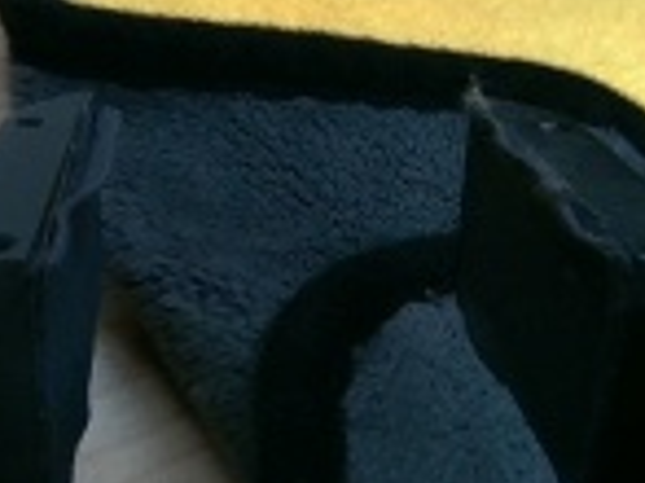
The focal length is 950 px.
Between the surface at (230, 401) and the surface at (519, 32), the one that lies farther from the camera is the surface at (519, 32).
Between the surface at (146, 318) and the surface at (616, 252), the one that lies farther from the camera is the surface at (146, 318).
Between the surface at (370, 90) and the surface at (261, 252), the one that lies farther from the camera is the surface at (370, 90).
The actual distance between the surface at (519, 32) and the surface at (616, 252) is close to 116 millimeters.
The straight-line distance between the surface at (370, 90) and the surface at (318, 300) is 42 millimeters.
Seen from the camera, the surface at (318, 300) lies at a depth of 130 millimeters.
